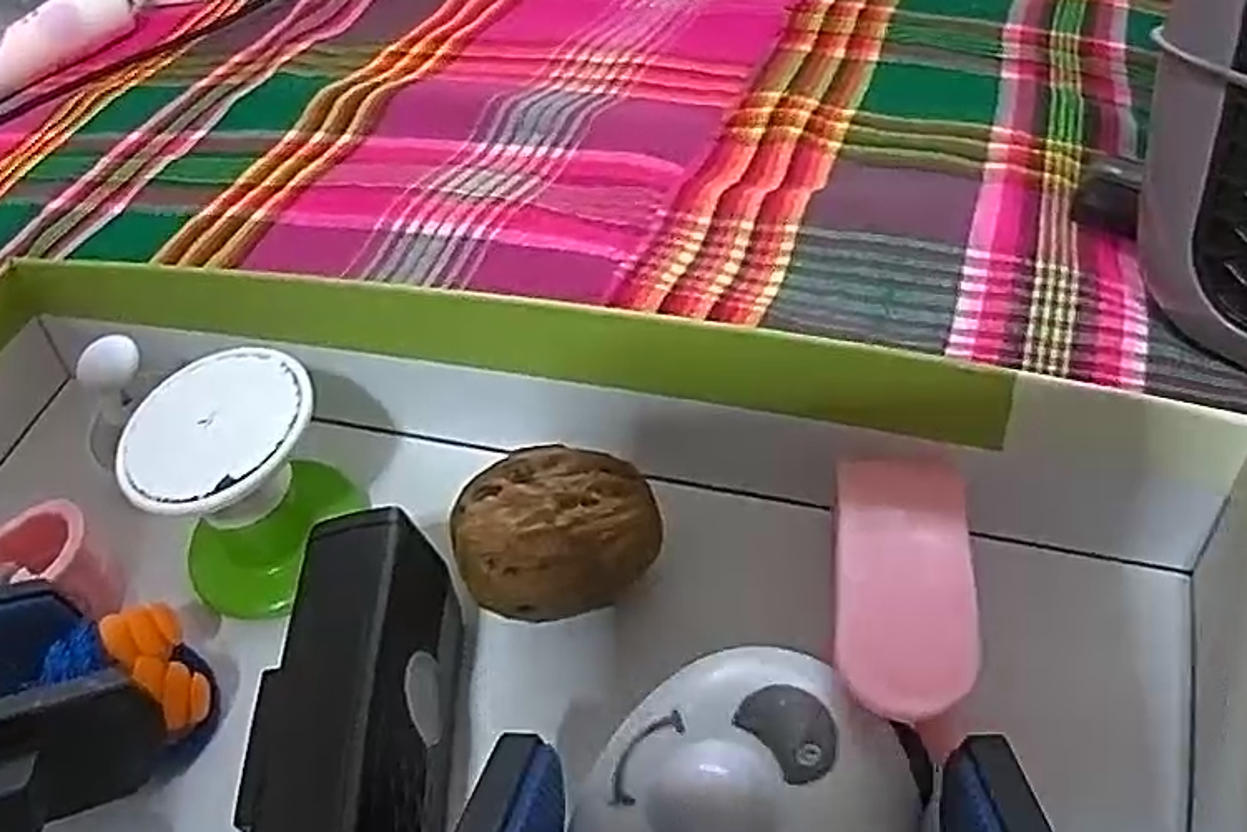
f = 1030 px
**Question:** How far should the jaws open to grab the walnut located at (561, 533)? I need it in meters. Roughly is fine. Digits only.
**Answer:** 0.03

